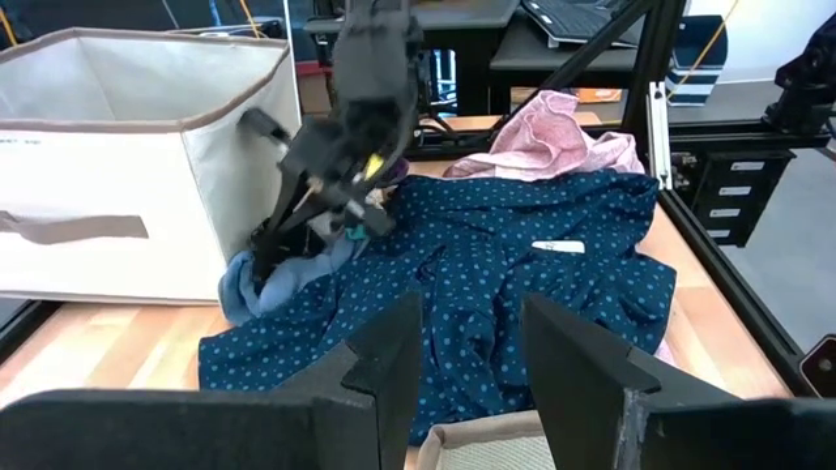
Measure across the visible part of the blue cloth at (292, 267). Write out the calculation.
Actual span ≈ 15.2 cm
Edges: (220, 297), (356, 241)
Apparent span = √((356 - 220)² + (297 - 241)²) = 147 px
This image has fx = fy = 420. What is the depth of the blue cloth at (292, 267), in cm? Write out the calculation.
Distance from the camera = focal length · actual span / apparent span = 420 · 15.2 / 147 = 43.4 cm
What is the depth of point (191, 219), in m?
0.382
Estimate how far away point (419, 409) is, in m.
0.319
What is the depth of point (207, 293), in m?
0.442
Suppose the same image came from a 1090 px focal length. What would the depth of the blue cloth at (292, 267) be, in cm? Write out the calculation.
Distance from the camera = focal length · actual span / apparent span = 1090 · 15.2 / 147 = 112.7 cm
